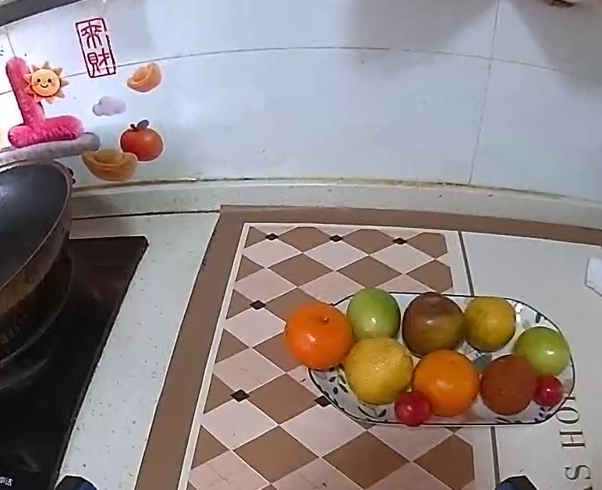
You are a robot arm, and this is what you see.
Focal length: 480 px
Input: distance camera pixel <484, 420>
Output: Roughly 39.0 centimetres from the viewpoint.
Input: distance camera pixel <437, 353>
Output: Roughly 41.1 centimetres from the viewpoint.
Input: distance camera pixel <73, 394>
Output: Roughly 45.0 centimetres from the viewpoint.
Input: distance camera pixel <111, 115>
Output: Roughly 59.1 centimetres from the viewpoint.
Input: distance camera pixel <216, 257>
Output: Roughly 60.0 centimetres from the viewpoint.
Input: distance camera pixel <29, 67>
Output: Roughly 53.6 centimetres from the viewpoint.
